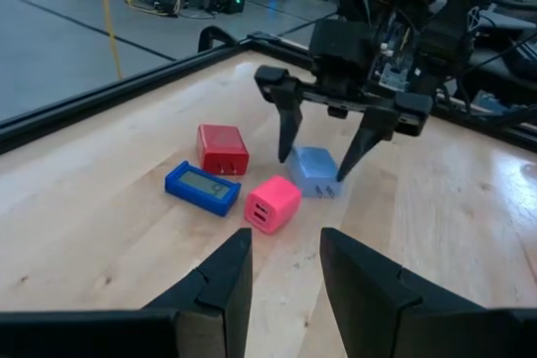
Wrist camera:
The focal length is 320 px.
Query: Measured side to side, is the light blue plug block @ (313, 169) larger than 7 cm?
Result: No
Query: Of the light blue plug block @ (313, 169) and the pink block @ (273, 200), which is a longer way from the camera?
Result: The light blue plug block is the more distant one.
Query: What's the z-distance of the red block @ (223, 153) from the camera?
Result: Close to 31.9 cm.
